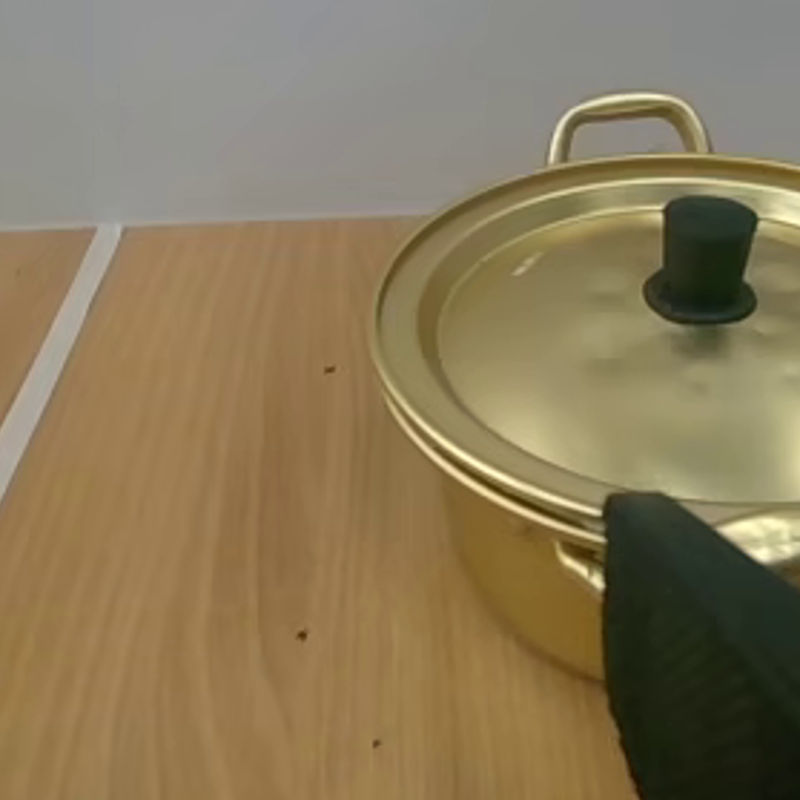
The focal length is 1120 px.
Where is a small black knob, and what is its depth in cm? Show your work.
Pixel: (698, 291)
Endpoints: (700, 323), (704, 197)
Apparent size = sqrt((704 - 700)**2 + (323 - 197)**2) = 126 px
Actual size ~ 3.1 cm
Distance from the camera = focal length * actual size / apparent size = 1120 * 3.1 / 126 = 27.6 cm
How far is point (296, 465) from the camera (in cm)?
35.6
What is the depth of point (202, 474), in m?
0.356
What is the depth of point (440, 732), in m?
0.267
